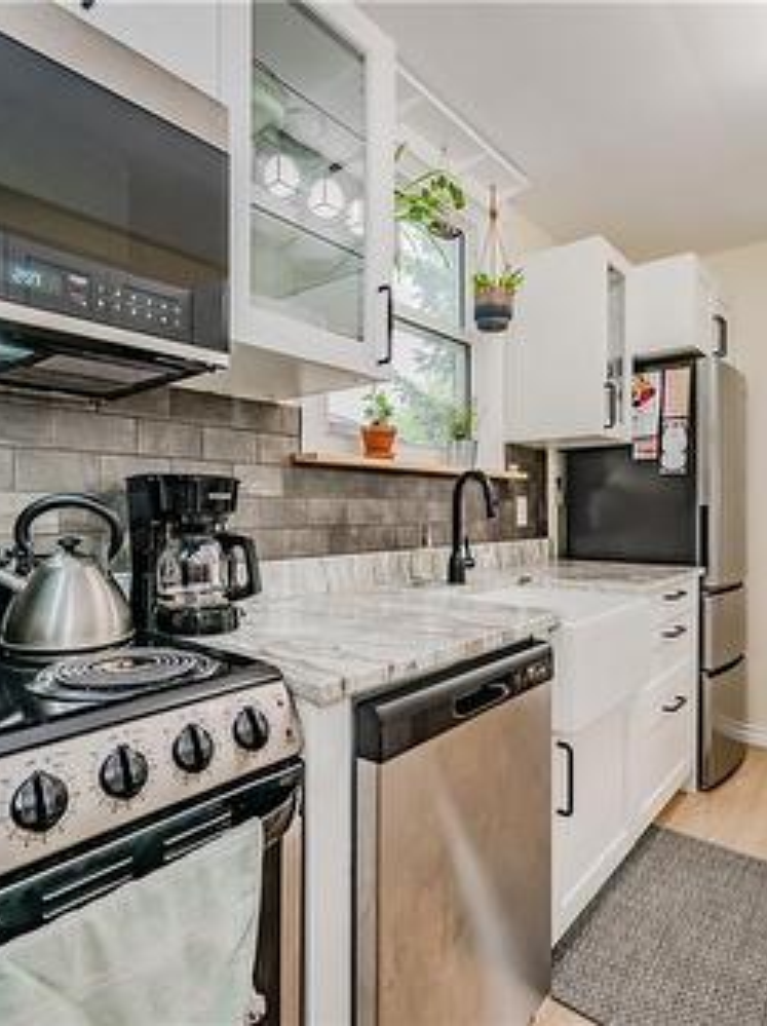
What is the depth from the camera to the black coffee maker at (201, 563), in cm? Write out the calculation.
Edges: (192, 473), (192, 636)
Actual size across the line of sight ≈ 31.9 cm
Size in pixels = 636 - 473 = 163 px
Focal length ≈ 630 px
Distance = focal length × actual size / size in pixels = 630 × 31.9 / 163 = 123.3 cm
